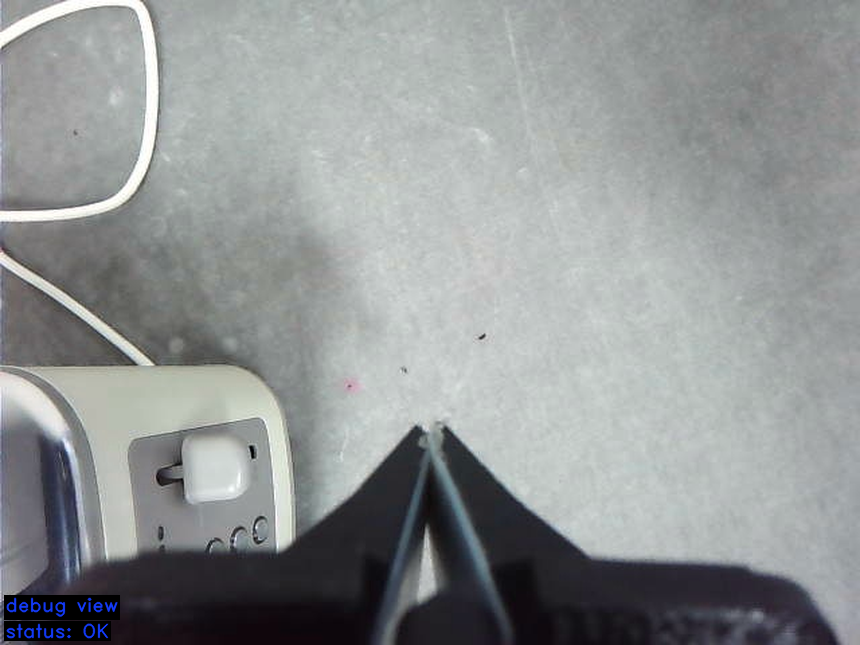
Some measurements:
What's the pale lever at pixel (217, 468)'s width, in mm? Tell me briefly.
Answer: Just about 28 millimeters.
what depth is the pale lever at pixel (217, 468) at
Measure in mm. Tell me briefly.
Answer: Maybe 254 millimeters.
